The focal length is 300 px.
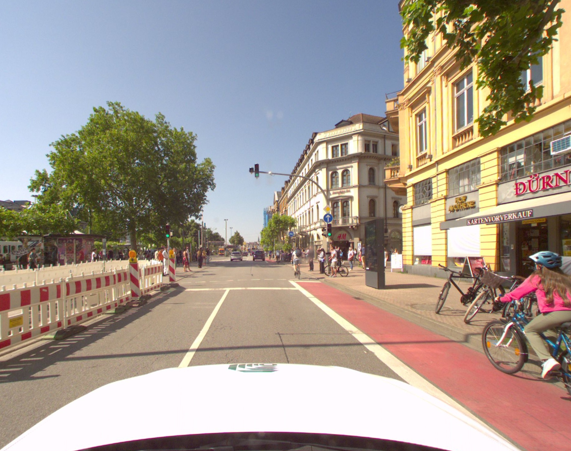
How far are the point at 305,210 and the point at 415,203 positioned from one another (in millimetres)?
32637

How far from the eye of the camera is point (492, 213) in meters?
10.3

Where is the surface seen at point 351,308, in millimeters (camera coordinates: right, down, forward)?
(1659, 2144, 7932)

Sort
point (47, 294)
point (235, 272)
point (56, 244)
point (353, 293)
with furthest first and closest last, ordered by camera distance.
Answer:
point (56, 244), point (235, 272), point (353, 293), point (47, 294)

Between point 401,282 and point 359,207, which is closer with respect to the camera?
point 401,282

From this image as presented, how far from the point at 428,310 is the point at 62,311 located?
7.96m

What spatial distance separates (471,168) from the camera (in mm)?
14437

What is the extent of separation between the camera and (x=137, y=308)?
7.85m

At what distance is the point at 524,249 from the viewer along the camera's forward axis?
11.4 m

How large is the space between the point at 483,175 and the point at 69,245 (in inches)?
1066

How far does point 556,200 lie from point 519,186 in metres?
2.90

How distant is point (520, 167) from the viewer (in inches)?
485

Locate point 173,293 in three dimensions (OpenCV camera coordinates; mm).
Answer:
(-4143, 2459, 10420)

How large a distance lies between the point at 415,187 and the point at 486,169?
5379 millimetres

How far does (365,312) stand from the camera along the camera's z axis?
752 centimetres

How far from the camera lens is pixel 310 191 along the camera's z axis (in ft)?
153

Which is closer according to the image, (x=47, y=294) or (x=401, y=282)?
(x=47, y=294)

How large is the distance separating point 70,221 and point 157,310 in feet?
56.9

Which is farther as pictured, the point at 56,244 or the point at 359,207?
the point at 359,207

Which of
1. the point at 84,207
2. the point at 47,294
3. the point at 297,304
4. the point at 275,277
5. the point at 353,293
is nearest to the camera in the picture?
the point at 47,294

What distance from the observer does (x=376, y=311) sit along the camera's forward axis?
25.0ft

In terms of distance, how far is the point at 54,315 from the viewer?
197 inches

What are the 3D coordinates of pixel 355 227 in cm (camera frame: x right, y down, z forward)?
(814, 34, 3751)
